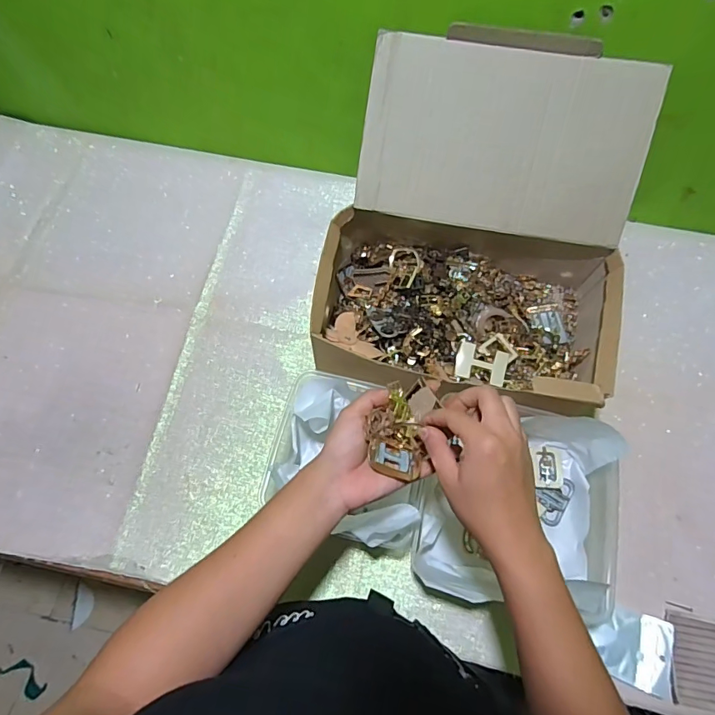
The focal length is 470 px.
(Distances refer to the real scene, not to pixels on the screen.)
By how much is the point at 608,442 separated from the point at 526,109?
38.3 centimetres

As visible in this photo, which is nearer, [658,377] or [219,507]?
[219,507]

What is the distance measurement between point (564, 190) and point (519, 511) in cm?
39.0

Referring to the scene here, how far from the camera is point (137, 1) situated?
0.56 meters

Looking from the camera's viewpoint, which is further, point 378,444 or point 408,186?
point 408,186

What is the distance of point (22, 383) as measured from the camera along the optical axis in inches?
23.39

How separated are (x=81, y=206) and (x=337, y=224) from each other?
0.42m

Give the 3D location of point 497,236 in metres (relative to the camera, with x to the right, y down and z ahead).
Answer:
(0.180, -0.156, 0.606)

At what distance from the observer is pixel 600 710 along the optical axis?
11.74 inches

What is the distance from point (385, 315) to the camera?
1.937 ft

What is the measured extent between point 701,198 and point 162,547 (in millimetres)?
804

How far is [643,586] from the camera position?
0.52 m

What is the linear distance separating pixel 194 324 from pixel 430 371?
1.042 feet

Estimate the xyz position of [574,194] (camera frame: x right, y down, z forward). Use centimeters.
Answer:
(25.2, -18.9, 54.7)

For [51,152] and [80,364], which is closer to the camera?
[80,364]

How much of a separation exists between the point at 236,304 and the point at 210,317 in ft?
0.13

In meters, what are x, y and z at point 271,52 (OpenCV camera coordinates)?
(-0.108, -0.381, 0.589)

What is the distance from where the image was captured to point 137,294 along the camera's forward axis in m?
0.65

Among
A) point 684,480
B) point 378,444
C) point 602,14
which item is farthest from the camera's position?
point 684,480

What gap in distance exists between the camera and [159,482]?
547 mm

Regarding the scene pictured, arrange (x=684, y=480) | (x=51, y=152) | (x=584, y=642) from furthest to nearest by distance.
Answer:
(x=51, y=152), (x=684, y=480), (x=584, y=642)

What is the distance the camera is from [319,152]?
0.71 metres

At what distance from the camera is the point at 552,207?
1.823 ft
